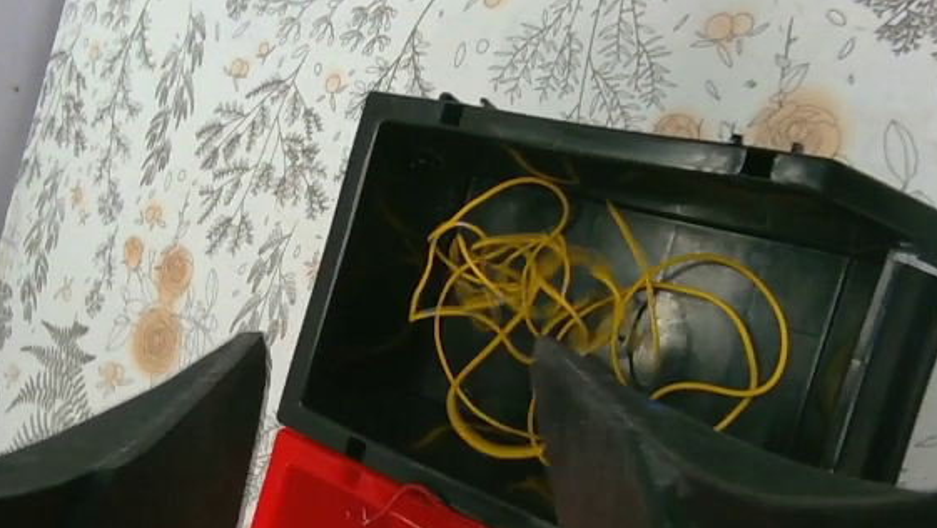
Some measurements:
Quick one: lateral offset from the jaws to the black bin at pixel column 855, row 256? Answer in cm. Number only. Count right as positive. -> 15
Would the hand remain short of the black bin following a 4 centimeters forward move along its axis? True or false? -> True.
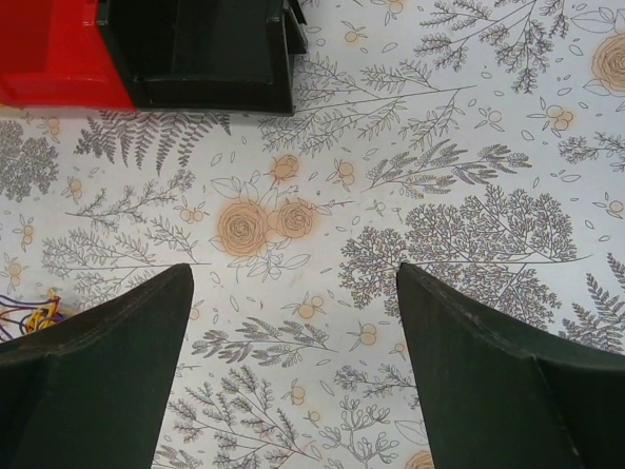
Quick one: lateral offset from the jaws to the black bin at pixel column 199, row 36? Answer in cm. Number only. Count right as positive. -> -8
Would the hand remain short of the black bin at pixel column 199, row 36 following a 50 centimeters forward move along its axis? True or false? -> False.
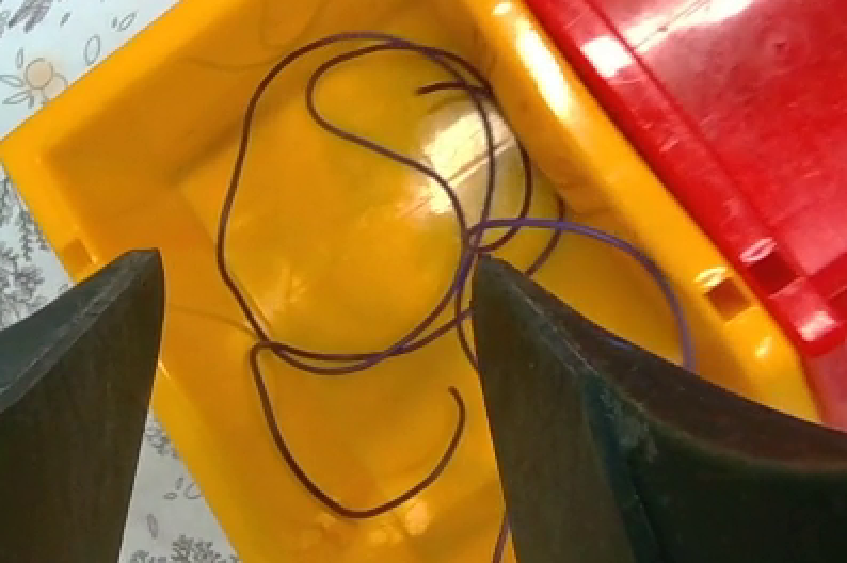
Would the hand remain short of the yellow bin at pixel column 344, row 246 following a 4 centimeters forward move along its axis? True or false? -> True.
